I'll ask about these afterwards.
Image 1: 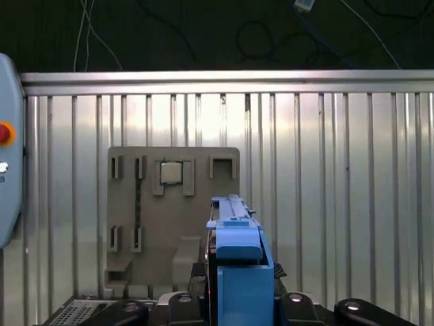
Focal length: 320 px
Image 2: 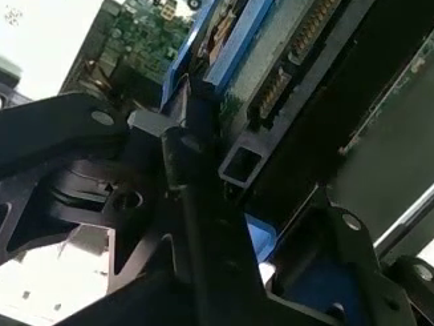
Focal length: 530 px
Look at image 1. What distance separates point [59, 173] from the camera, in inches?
The depth at point [59, 173] is 19.7 inches.
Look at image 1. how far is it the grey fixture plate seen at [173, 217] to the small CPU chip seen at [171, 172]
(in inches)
Measured in 3D, the distance from the grey fixture plate seen at [173, 217] to the small CPU chip seen at [171, 172] is 2.8 inches.
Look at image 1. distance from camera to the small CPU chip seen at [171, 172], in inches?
In camera coordinates, the small CPU chip seen at [171, 172] has a depth of 19.2 inches.
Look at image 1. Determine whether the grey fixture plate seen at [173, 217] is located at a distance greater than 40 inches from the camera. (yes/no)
no
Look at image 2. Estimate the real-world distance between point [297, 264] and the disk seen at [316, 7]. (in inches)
A straight line from point [297, 264] to the disk seen at [316, 7] would be 2.3 inches long.
